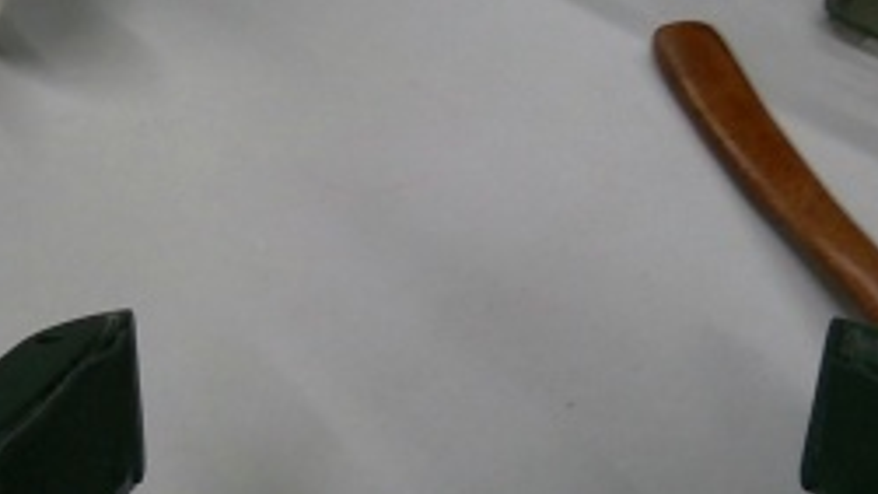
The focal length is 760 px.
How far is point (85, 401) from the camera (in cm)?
7.4
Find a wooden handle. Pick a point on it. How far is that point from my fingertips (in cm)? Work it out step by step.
Where the fingertips would meet: pixel (454, 331), depth ≈ 11.2 cm
Wooden handle: pixel (753, 148), depth ≈ 15.8 cm
Forward = object depth - fingertip depth = 15.8 - 11.2 = 4.6 cm
Right of the fingertips ≈ 6.6 cm
Down from the fingertips ≈ -3.5 cm
Distance = √(forward² + right² + down²) = √(4.6² + 6.6² + (-3.5)²) = 8.8 cm
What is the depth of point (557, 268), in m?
0.150
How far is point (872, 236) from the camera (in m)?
0.147
